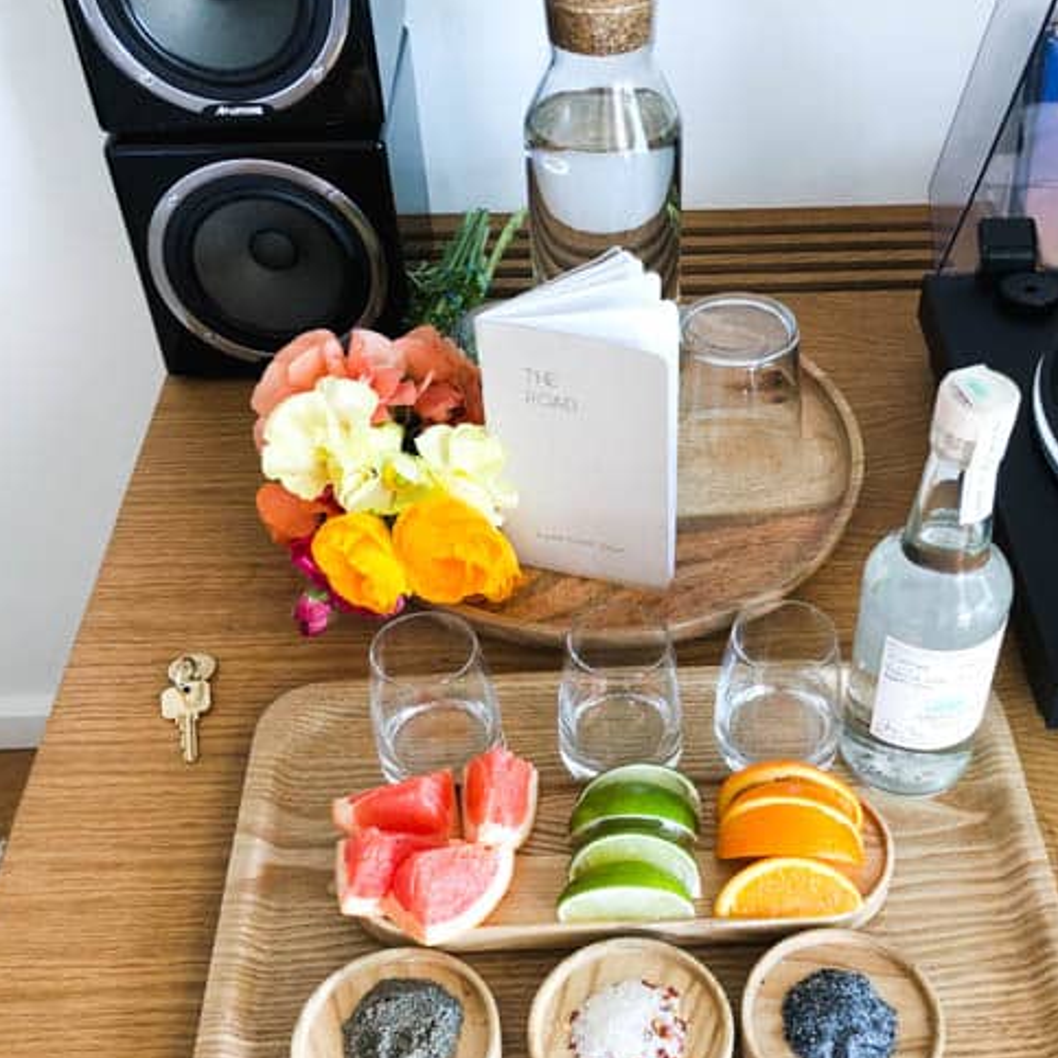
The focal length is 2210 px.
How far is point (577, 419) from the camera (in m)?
1.029
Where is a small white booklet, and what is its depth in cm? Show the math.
Position in the image: (588, 419)
Endpoints: (575, 270), (605, 577)
Size in pixels = sqrt((605 - 575)^2 + (577 - 270)^2) = 308 px
Physical size: about 14.3 cm
Depth = focal length * physical size / size in pixels = 2210 * 14.3 / 308 = 102.6 cm
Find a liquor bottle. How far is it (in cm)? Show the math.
Position in the image: (936, 601)
Endpoints: (897, 794), (984, 369)
Size in pixels = sqrt((984 - 897)^2 + (794 - 369)^2) = 434 px
Physical size: about 19.1 cm
Depth = focal length * physical size / size in pixels = 2210 * 19.1 / 434 = 97.3 cm
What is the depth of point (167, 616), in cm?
111.1
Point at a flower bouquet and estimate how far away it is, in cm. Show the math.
Position in the image: (386, 463)
Endpoints: (382, 616), (474, 213)
Size in pixels = sqrt((474 - 382)^2 + (616 - 213)^2) = 413 px
Physical size: about 19.3 cm
Depth = focal length * physical size / size in pixels = 2210 * 19.3 / 413 = 103.3 cm
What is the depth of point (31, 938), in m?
0.980
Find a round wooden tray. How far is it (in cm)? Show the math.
Position in the image: (717, 537)
Endpoints: (485, 634), (861, 450)
Size in pixels = sqrt((861 - 485)^2 + (634 - 450)^2) = 419 px
Physical size: about 21.3 cm
Depth = focal length * physical size / size in pixels = 2210 * 21.3 / 419 = 112.3 cm
